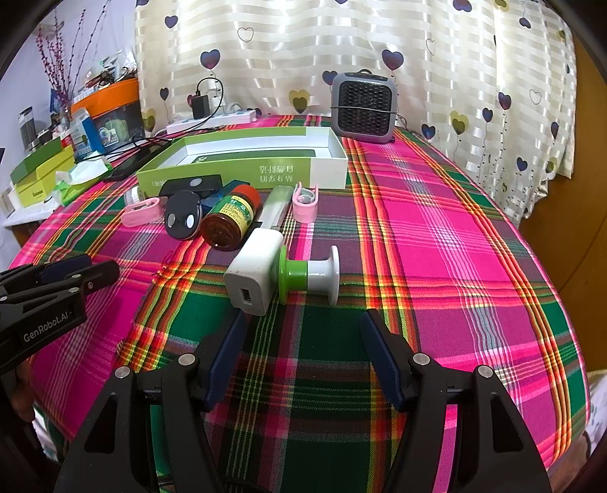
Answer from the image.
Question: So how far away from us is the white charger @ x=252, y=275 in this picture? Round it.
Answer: 4 in

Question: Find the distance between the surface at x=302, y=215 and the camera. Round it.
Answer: 7 in

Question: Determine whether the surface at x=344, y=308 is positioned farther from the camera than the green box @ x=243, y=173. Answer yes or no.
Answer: no

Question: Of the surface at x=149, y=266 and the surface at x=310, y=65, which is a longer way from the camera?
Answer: the surface at x=310, y=65

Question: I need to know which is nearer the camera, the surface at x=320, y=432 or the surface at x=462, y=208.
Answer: the surface at x=320, y=432

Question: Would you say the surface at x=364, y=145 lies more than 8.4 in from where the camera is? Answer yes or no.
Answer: yes

